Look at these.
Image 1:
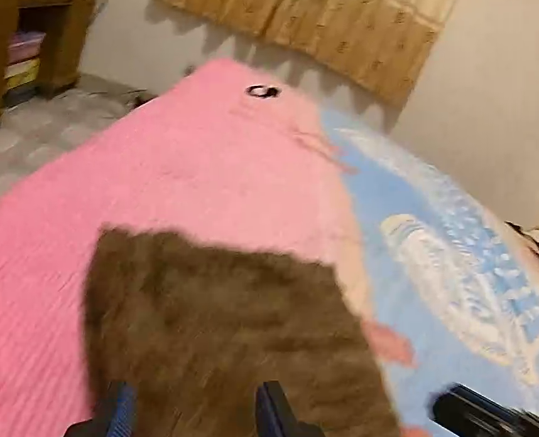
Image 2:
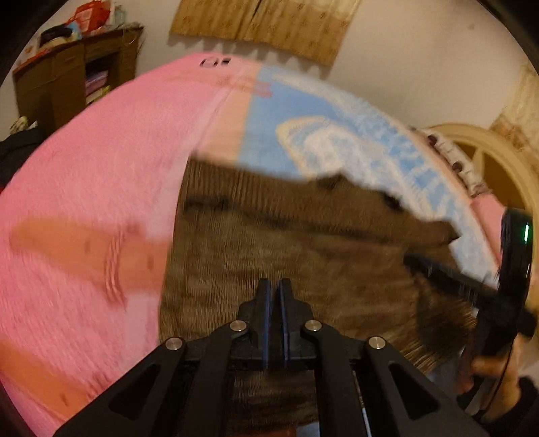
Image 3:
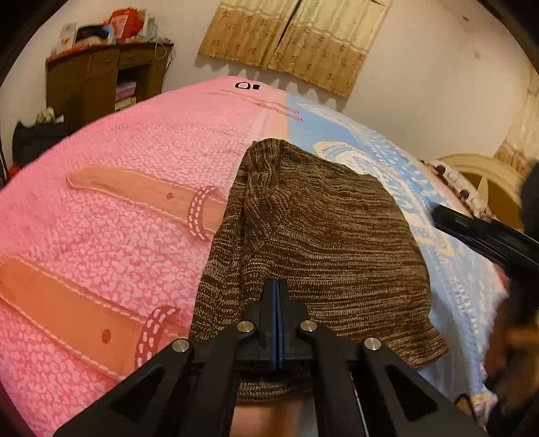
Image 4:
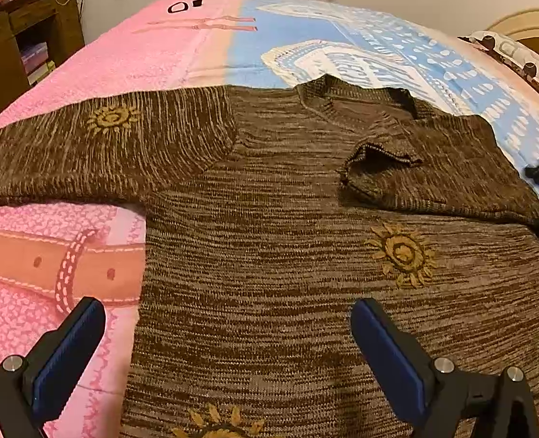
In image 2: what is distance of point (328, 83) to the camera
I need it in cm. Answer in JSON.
{"estimate_cm": 149.0}
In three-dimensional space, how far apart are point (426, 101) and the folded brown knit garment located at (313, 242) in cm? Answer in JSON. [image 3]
{"estimate_cm": 243.5}
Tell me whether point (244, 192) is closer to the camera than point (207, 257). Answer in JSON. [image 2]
{"estimate": false}
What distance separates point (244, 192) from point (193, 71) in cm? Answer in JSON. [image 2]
{"estimate_cm": 50.2}
